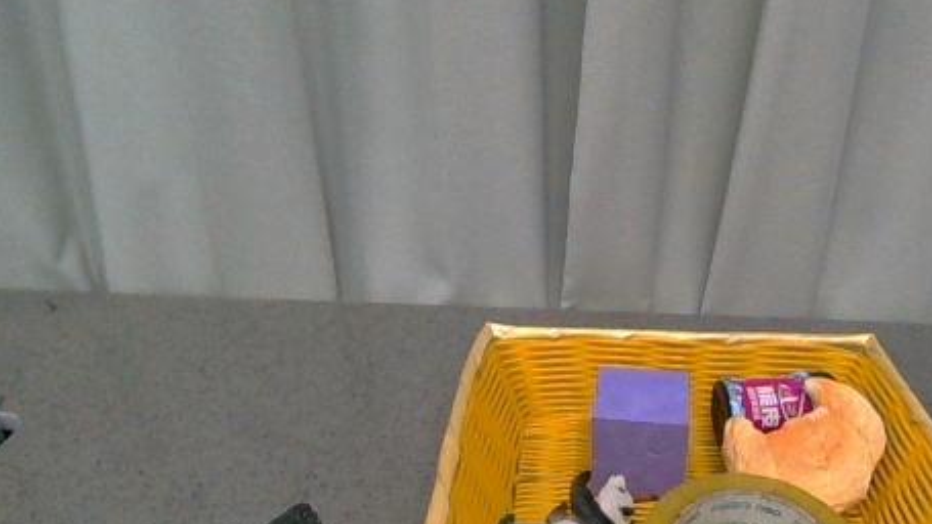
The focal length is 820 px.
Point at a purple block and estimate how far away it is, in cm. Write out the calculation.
Pixel: (644, 404)
Edge pixels: (641, 369), (641, 498)
Size in the image = 498 - 369 = 129 px
Actual size ≈ 8.0 cm
Depth = focal length * actual size / size in the image = 820 * 8.0 / 129 = 50.9 cm
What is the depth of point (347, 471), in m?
0.528
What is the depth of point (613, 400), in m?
0.489
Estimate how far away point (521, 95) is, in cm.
61.8
